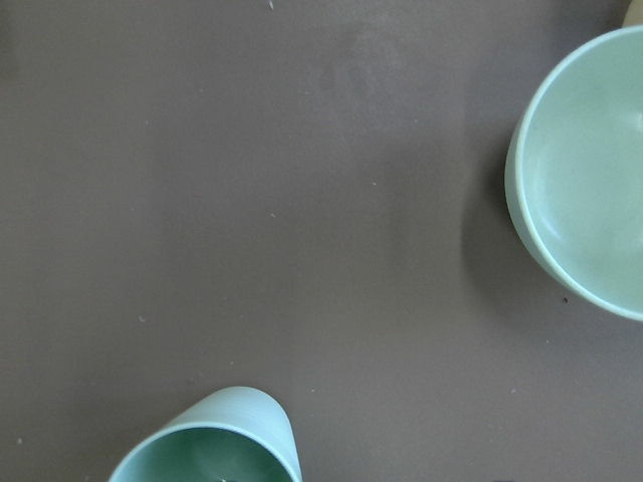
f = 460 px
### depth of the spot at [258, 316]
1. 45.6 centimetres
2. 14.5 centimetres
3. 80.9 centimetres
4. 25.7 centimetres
4

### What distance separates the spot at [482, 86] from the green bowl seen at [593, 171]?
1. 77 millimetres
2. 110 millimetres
1

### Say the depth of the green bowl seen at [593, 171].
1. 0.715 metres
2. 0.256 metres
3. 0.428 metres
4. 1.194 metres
2

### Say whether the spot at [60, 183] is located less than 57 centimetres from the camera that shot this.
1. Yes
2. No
1

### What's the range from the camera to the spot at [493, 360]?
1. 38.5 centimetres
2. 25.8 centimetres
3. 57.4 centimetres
2

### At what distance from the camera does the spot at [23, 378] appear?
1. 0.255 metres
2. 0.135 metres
1

